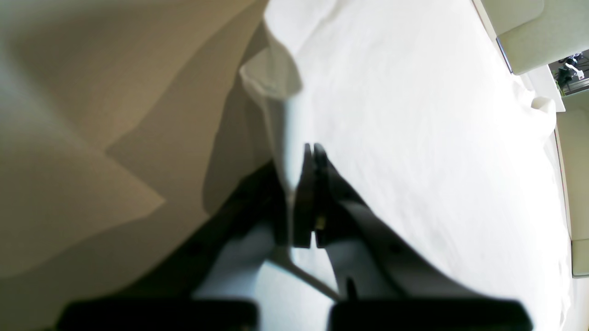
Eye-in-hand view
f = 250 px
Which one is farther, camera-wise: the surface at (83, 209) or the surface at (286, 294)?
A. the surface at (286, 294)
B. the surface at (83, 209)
A
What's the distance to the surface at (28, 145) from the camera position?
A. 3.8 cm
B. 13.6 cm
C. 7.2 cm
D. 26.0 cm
C
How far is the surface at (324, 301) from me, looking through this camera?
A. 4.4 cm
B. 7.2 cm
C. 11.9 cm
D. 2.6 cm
C
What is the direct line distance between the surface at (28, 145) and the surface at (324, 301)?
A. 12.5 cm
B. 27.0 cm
A
